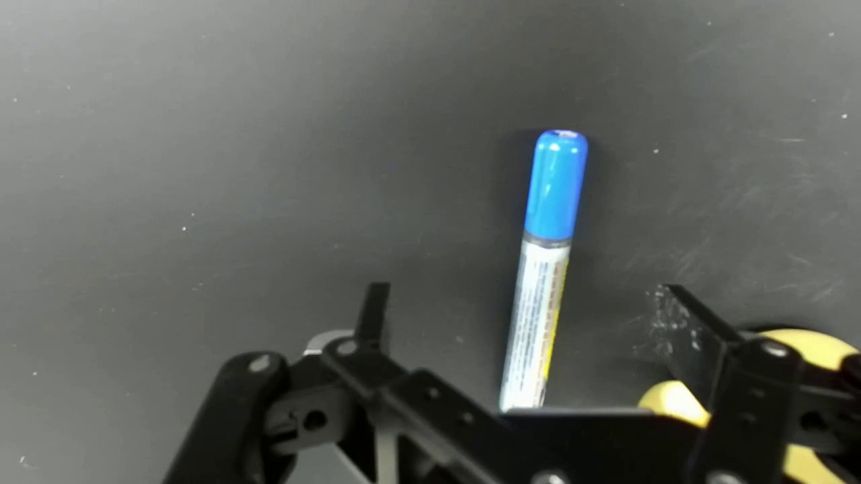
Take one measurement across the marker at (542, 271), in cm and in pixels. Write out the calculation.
Actual size ≈ 1.8 cm
Endpoints: (518, 268), (565, 275)
Size in pixels = √((565 - 518)² + (275 - 268)²) = 48 px
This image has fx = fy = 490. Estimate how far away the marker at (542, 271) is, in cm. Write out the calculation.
Depth = focal length × actual size / size in pixels = 490 × 1.8 / 48 = 18.4 cm
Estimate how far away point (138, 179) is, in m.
0.185
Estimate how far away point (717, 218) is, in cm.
19.2
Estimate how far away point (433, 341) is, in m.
0.217
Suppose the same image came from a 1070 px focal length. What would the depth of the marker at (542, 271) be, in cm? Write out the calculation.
Depth = focal length × actual size / size in pixels = 1070 × 1.8 / 48 = 40.1 cm
